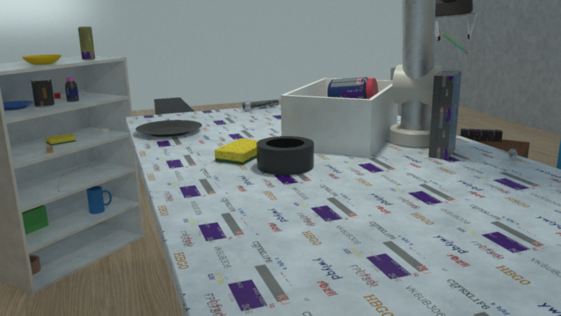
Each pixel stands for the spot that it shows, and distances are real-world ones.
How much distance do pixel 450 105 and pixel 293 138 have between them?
31.6 cm

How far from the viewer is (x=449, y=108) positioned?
0.999 meters

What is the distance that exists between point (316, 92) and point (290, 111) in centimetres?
21.5

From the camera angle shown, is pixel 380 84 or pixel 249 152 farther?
pixel 380 84

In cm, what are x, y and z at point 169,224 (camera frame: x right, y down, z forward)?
(-16.2, 9.7, 73.8)

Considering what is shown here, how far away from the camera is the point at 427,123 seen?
1.129m

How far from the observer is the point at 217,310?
0.524m

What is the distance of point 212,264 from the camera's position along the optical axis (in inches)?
24.30

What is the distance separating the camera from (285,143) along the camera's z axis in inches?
40.50

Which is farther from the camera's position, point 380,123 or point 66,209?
point 66,209

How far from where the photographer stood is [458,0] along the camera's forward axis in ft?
4.700

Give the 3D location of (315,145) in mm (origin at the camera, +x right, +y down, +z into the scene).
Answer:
(75, -28, 1096)

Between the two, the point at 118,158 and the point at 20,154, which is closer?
the point at 20,154

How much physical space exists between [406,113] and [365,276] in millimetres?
622

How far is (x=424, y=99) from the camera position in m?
1.098

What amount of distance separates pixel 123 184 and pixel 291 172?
1644mm

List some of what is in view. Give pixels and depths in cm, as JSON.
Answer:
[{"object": "plate", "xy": [168, 128], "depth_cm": 133.1}, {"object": "sponge", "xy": [237, 152], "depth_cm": 101.6}, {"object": "bolt", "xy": [258, 105], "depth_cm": 156.7}]

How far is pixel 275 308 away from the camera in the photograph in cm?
52.5
